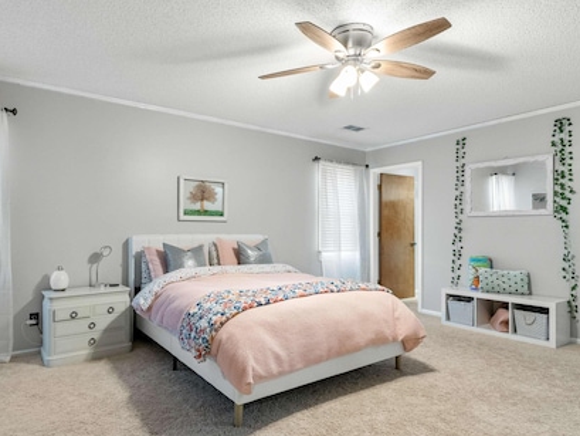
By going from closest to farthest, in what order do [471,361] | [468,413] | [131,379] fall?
[468,413] < [131,379] < [471,361]

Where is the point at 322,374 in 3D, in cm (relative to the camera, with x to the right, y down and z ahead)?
(21, 106, 263)

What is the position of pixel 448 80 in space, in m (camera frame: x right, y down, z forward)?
(1.37, -1.18, 3.62)

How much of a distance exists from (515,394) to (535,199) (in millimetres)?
2525

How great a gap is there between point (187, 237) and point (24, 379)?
6.61ft

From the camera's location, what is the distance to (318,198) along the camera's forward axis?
557 cm

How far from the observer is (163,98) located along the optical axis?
13.1 feet

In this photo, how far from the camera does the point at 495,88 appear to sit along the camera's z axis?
3837 mm

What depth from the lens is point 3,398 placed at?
249 centimetres

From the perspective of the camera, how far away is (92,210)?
3816 millimetres

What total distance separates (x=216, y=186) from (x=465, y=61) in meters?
2.77

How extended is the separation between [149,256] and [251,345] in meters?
2.04

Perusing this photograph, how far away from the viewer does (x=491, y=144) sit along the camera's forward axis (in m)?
4.89

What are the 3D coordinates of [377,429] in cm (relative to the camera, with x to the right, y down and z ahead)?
(50, 121, 221)

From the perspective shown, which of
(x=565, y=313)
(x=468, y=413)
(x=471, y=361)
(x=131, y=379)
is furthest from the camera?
(x=565, y=313)

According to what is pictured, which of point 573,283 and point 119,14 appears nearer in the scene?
point 119,14

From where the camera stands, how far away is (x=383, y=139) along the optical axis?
579 centimetres

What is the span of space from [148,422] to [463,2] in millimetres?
3064

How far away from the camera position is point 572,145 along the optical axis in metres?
4.26

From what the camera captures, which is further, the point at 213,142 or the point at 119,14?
the point at 213,142

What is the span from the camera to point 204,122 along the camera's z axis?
15.2ft

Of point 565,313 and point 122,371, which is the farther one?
point 565,313

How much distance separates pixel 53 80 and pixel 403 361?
3944mm
